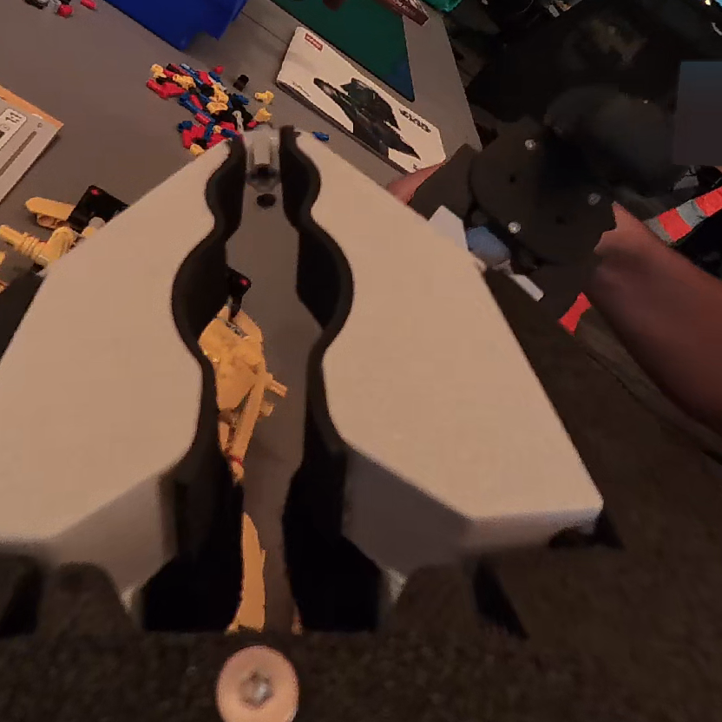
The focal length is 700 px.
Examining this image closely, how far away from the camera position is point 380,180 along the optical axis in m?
0.57

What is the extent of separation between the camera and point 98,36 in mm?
416

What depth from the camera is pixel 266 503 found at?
0.948 feet

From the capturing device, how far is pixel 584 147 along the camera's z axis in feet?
0.91

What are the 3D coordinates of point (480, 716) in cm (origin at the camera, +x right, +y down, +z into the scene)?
(0.8, 2.3, 5.7)

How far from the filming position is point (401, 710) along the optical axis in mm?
56

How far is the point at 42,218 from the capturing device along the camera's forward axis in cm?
28.8

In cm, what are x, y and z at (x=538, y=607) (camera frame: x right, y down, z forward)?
(1.4, 1.9, 6.7)

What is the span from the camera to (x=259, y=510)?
284mm

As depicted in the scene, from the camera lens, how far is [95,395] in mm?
77

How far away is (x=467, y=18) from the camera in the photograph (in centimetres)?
391.6
